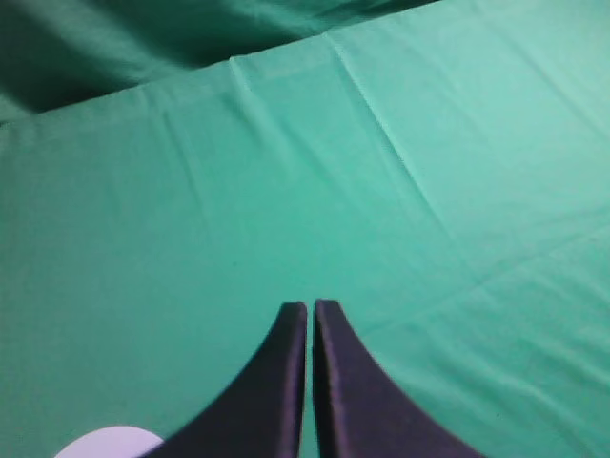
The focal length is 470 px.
Q1. For this image, determine the depth of the spot at (152,91). Give it in m.
A1. 0.563

Q2. For this image, determine the depth of the spot at (599,131). Give it in m.
A2. 0.551

Q3. For this image, determine the depth of the spot at (56,399). Give it in m.
A3. 0.402

Q4. For this image, determine the depth of the spot at (107,180). Give it in m.
A4. 0.504

Q5. For this image, determine the depth of the spot at (48,231). Give it in m.
A5. 0.475

Q6. For this image, determine the depth of the spot at (580,345). Give it in m.
A6. 0.432

